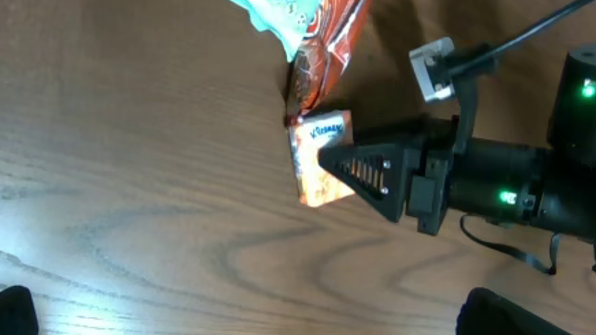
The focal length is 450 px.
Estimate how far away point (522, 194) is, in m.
0.30
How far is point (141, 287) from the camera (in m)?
0.37
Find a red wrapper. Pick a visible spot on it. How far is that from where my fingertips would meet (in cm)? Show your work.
Where the fingertips would meet: at (240, 313), depth ≈ 9.5 cm
Red wrapper: at (321, 59), depth ≈ 36.3 cm
Forward = object depth − fingertip depth = 36.3 − 9.5 = 26.8 cm
Right of the fingertips ≈ 6.4 cm
Down from the fingertips ≈ -11.3 cm
Straight-line distance = √(forward² + right² + down²) = √(26.8² + 6.4² + (-11.3)²) = 29.8 cm
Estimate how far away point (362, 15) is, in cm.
36.5
